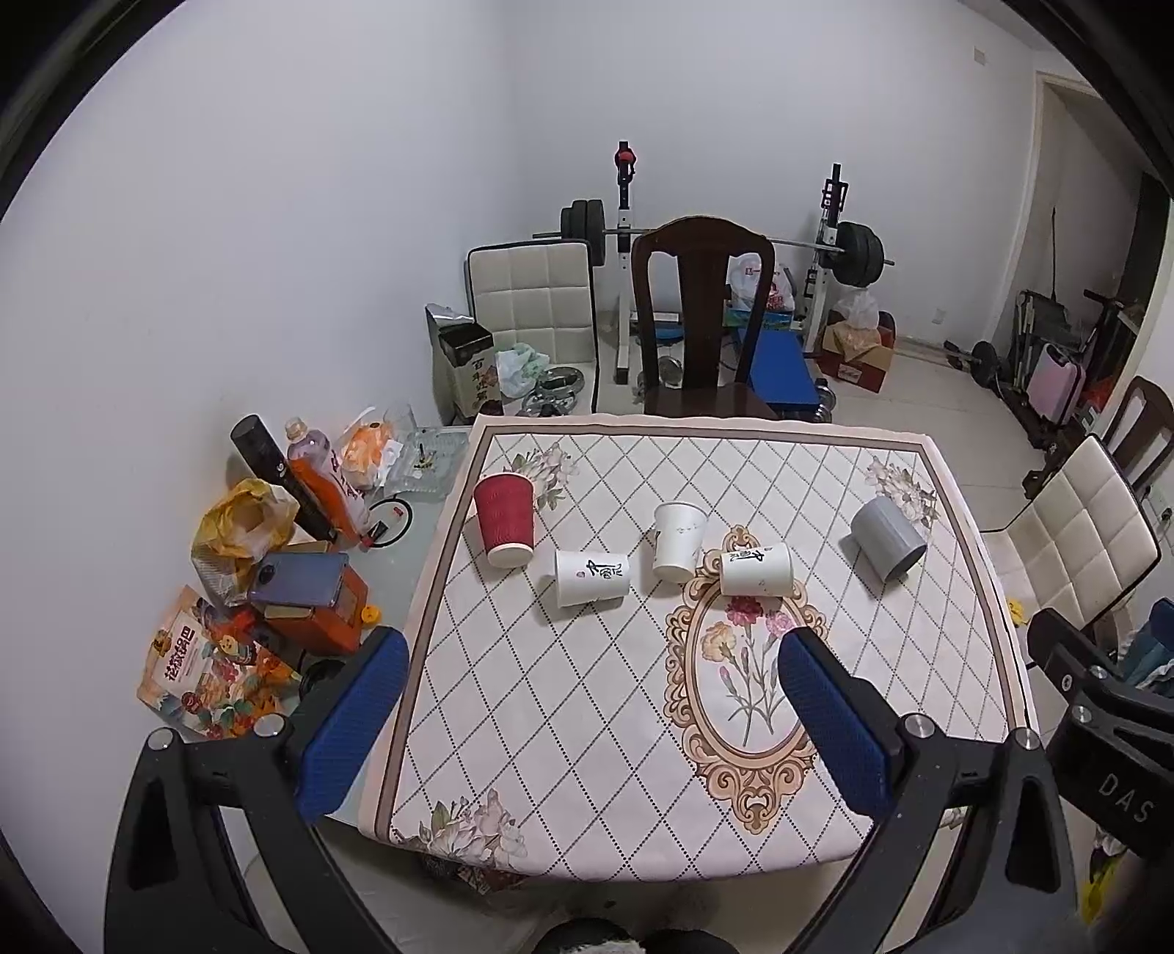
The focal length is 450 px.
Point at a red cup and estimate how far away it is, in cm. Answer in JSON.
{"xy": [503, 498], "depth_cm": 59.7}
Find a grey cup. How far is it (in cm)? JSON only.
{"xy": [882, 531], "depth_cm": 52.5}
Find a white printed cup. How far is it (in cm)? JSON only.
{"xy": [760, 571], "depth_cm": 51.7}
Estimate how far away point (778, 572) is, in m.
0.510
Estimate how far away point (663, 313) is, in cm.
233.5
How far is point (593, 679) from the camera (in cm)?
50.3
